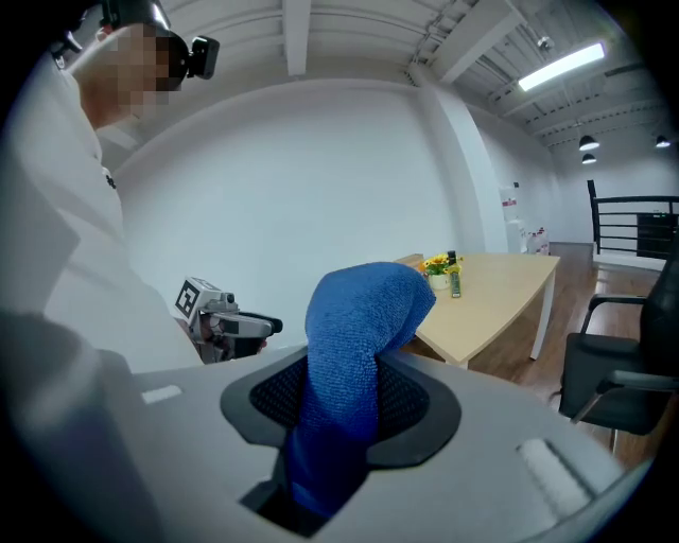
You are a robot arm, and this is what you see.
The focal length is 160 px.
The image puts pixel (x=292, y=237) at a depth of 111.8 cm.
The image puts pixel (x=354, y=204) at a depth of 119.2 cm.
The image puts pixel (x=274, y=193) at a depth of 105.0 cm.
